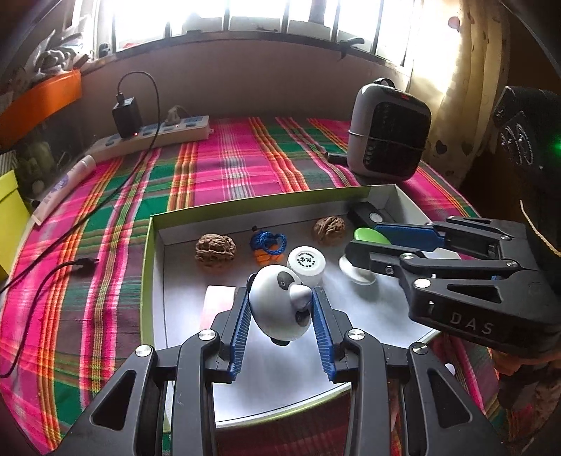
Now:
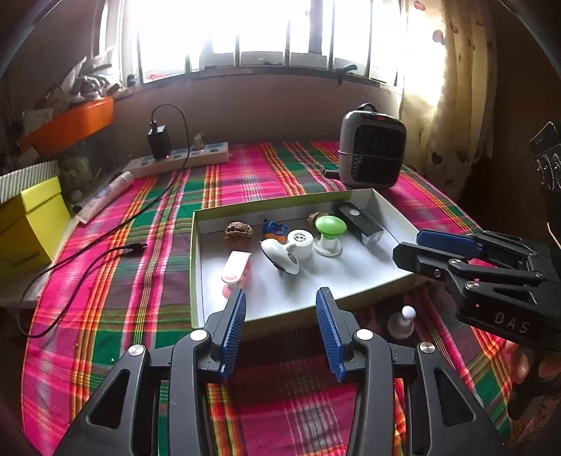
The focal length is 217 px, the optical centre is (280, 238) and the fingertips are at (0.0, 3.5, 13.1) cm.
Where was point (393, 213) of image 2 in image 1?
[418, 216]
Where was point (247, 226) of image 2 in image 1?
[227, 240]
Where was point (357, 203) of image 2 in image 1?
[375, 203]
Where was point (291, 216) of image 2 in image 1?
[290, 219]
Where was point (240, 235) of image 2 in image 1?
[217, 257]
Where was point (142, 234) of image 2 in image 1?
[94, 242]
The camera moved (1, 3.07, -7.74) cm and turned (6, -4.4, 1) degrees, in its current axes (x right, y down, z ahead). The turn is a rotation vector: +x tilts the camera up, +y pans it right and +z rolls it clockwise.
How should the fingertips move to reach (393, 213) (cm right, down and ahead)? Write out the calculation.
Same point in image 1: (418, 216)
Lens distortion: too large to triangulate
Depth by eye ≈ 24.8 cm
Right of the camera ≈ 14.4 cm
Down from the camera ≈ -3.2 cm
Offset = (right, down, depth) − fingertips = (14.4, -3.2, 24.8) − (0.0, 3.5, 13.1) = (14.4, -6.7, 11.7) cm
Would closing now pinch that exact spot? no
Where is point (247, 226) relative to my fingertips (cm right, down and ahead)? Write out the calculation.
Same point in image 1: (227, 240)
Lens distortion: small
Corrected for the turn = (227, 240) rotated by (-6, 4.4, -1) degrees = (244, 263)
Disparity in y = 263 − 226 = 37 px
Pixels from centre = 263 − 238 = 25 px
Depth = (focal length × move down − pixels from centre × move ahead) / disparity = (217 × 3.07 − 25 × (-7.74)) / 37 = (666.19 − (-193.5)) / 37 = 859.69 / 37 = 23.2 cm
Right of the camera = (x − centre x) × depth / focal length = (247 − 280) × 23.2 / 217 = -3.5 cm
Down from the camera = (y − centre y) × depth / focal length = (226 − 238) × 23.2 / 217 = -1.3 cm
Offset = (right, down, depth) − fingertips = (-3.5, -1.3, 23.2) − (0.0, 3.5, 13.1) = (-3.5, -4.8, 10.1) cm
Would closing now pinch that exact spot? no
